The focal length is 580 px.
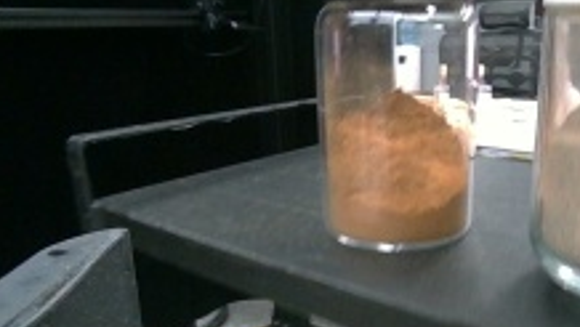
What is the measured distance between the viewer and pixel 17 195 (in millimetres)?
1324

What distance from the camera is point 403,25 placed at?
10.69 inches

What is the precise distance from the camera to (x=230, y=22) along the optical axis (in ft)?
5.236

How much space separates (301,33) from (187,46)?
31.1cm

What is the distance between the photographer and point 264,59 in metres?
1.632

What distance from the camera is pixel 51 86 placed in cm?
136.7

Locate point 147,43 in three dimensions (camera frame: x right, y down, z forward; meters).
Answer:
(-0.353, -0.300, 1.548)

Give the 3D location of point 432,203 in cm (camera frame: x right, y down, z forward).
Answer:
(7.2, 2.0, 28.6)

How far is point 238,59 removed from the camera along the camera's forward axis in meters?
1.721

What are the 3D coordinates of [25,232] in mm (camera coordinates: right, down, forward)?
(-577, 155, 1345)

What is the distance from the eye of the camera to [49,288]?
0.085 m

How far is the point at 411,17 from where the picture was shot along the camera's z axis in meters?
0.271

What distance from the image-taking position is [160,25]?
152.5 centimetres
